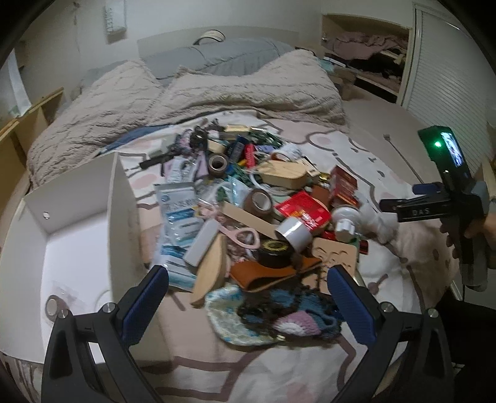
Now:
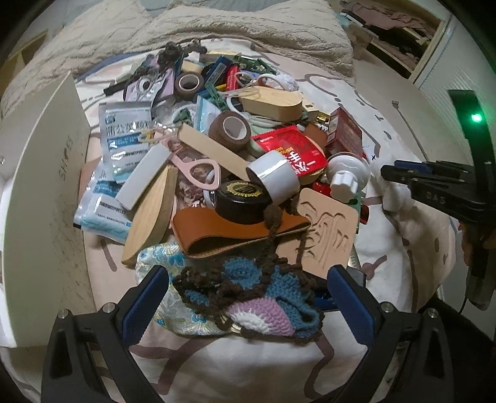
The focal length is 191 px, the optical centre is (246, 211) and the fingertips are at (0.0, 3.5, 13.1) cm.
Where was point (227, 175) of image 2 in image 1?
[261, 237]
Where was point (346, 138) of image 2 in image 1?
[343, 191]
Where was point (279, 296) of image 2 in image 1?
[307, 309]
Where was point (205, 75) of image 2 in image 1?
[228, 153]
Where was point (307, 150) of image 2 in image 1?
[315, 209]
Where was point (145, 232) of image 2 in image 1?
[210, 280]
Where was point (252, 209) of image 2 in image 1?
[282, 258]
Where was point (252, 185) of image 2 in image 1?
[280, 242]
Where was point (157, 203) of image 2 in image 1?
[216, 261]
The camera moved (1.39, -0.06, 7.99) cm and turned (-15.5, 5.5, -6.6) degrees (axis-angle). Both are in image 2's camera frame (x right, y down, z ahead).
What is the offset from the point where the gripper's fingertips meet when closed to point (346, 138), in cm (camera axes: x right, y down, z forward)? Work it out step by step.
Same point in image 1: (343, 191)
Lens distortion: too large to triangulate
Estimated depth ≈ 19.0 cm
Right of the camera ≈ 11.7 cm
Down from the camera ≈ -8.6 cm
Offset = (right, down, depth) − fingertips = (11.7, -8.6, 19.0) − (0.0, 3.5, 13.1) = (11.7, -12.1, 5.9) cm
Is that point where the fingertips would close? no
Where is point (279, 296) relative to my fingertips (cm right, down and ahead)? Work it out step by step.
Same point in image 1: (307, 309)
Lens distortion: too large to triangulate
Estimated depth ≈ 11.8 cm
Right of the camera ≈ 2.3 cm
Down from the camera ≈ 5.7 cm
Offset = (right, down, depth) − fingertips = (2.3, 5.7, 11.8) − (0.0, 3.5, 13.1) = (2.3, 2.2, -1.3) cm
Is that point where the fingertips would close? maybe
